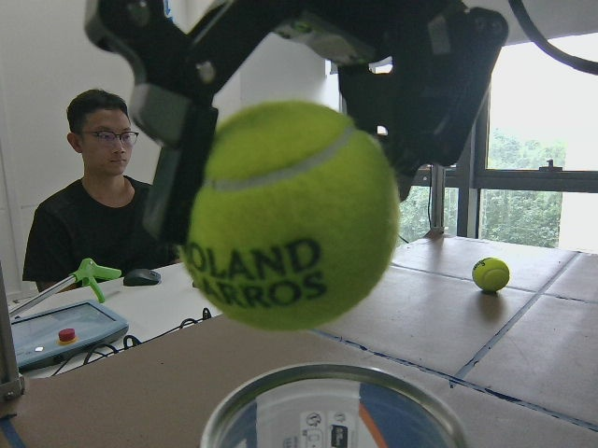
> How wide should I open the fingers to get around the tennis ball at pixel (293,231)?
Approximately 2.7 inches.
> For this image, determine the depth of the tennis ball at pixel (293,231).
Estimated at 5.3 inches.
